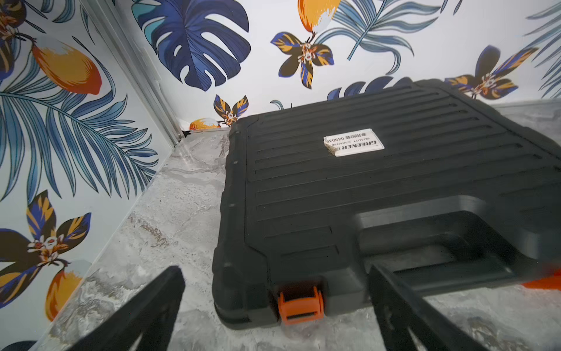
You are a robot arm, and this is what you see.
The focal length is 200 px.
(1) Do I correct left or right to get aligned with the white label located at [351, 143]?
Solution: Right, that's it.
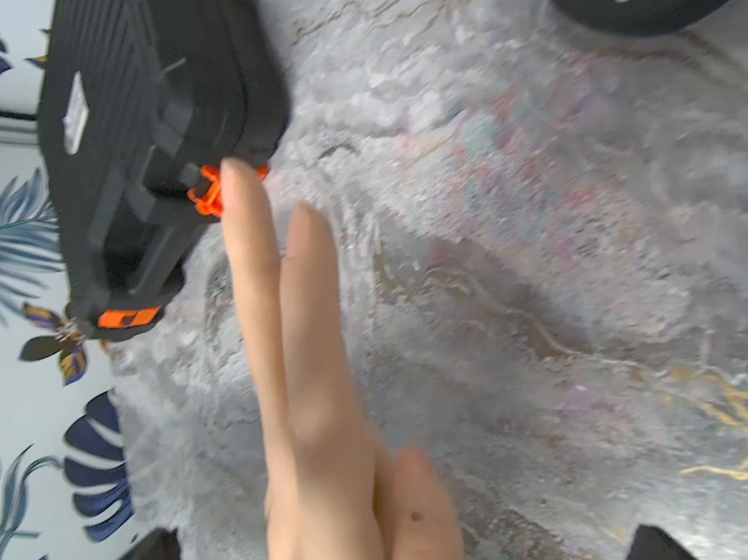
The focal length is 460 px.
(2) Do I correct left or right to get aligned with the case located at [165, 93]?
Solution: Left, that's it.
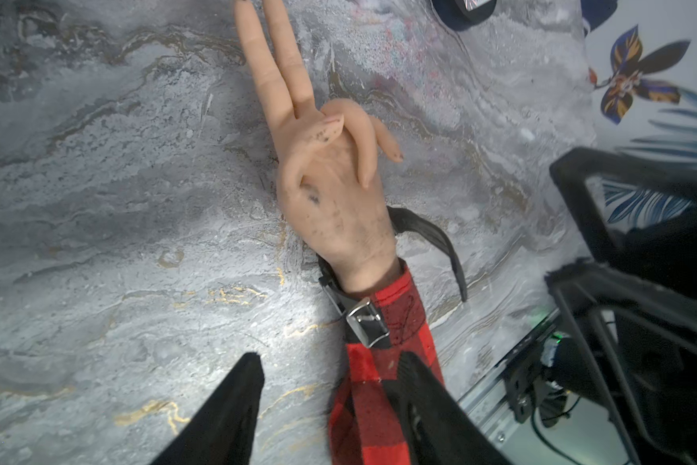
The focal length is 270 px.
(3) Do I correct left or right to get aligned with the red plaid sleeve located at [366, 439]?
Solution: Right, that's it.
